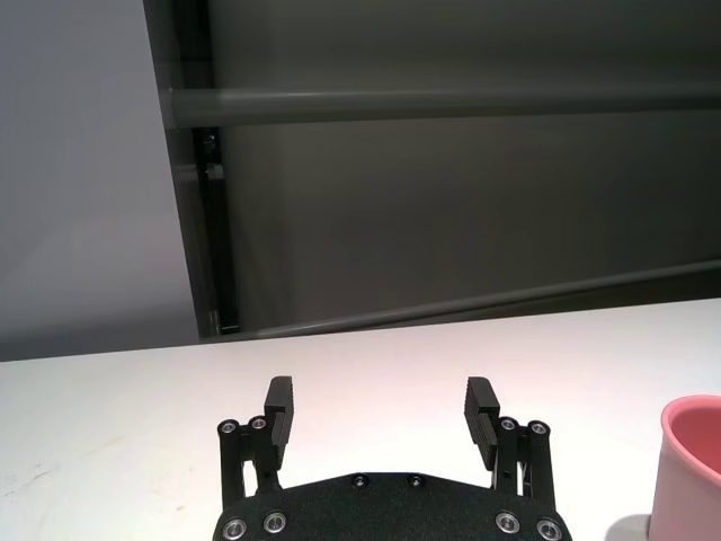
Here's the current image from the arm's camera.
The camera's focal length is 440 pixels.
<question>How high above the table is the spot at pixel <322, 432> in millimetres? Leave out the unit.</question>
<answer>0</answer>
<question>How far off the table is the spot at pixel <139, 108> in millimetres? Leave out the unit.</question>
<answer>224</answer>
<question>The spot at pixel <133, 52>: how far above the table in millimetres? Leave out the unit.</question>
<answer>272</answer>
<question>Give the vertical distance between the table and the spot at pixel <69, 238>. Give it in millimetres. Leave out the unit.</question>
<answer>105</answer>
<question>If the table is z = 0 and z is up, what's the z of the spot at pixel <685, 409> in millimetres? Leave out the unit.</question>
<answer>77</answer>
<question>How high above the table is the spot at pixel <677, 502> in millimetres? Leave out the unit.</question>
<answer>57</answer>
